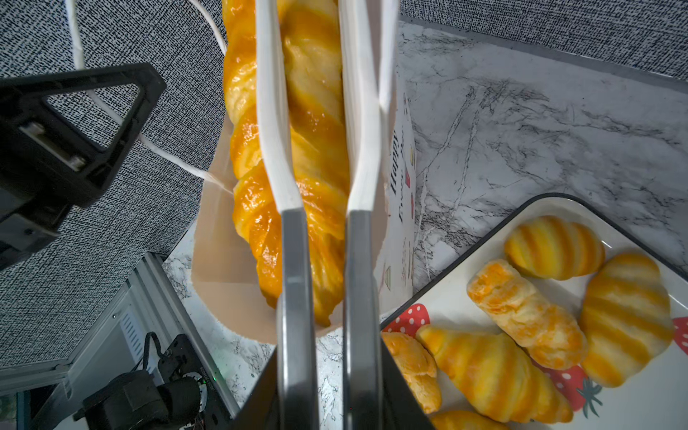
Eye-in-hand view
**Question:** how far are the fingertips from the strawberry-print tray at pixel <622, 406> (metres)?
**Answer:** approx. 0.353 m

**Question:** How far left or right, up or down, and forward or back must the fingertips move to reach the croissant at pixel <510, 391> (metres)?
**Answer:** right: 0.170 m, then down: 0.174 m, then forward: 0.080 m

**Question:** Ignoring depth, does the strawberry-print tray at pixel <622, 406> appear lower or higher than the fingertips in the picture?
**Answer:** lower

